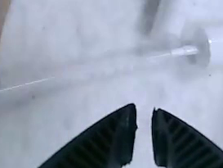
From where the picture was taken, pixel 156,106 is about 205 mm away.
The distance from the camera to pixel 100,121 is 128 mm.
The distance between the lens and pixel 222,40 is 213 mm.
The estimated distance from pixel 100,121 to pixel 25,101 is 86 mm.
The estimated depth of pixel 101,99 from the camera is 205 mm.
